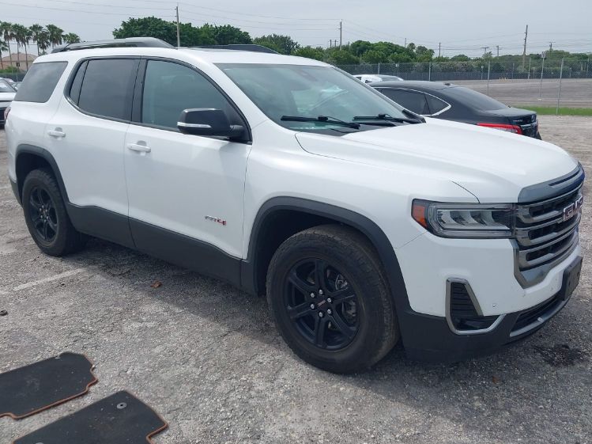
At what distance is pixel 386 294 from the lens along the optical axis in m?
3.00

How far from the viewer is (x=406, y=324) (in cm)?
298

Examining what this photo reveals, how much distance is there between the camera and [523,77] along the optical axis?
48367mm

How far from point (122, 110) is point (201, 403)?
238 cm

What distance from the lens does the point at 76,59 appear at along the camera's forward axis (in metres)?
4.99

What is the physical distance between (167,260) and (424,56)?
70.2 m

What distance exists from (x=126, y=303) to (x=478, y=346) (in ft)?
8.61

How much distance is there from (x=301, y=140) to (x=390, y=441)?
1695 millimetres

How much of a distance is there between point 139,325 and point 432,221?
2.23 meters

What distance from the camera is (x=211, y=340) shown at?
3.78 meters

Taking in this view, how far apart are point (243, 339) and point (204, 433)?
0.99m

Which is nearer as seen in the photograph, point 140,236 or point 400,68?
point 140,236

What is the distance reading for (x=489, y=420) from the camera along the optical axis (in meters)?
2.95

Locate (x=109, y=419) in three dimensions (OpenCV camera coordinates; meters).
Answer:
(-0.95, 1.00, 2.94)

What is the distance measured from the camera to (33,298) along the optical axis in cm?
446

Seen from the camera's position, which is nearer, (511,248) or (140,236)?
(511,248)

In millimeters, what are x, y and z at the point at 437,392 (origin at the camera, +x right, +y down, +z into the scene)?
(778, 939, 3196)

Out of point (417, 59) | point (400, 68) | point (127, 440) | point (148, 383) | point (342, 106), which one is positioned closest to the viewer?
point (127, 440)

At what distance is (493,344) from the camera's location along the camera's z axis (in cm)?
293

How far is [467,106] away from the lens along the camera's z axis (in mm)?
7390

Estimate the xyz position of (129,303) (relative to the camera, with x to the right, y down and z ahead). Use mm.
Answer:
(-1255, 613, 4365)

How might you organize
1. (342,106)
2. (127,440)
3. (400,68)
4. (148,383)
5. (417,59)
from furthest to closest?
(417,59)
(400,68)
(342,106)
(148,383)
(127,440)

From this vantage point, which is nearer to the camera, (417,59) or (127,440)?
(127,440)
